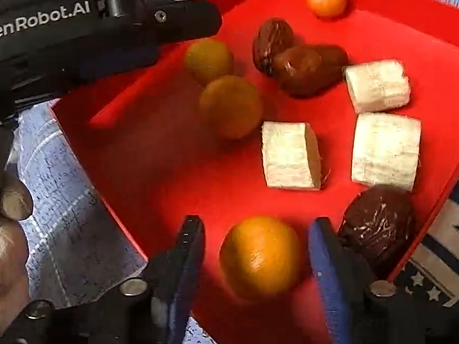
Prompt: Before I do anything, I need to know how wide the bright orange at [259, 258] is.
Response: Just about 3.1 cm.

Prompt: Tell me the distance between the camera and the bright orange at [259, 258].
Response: About 11.2 cm.

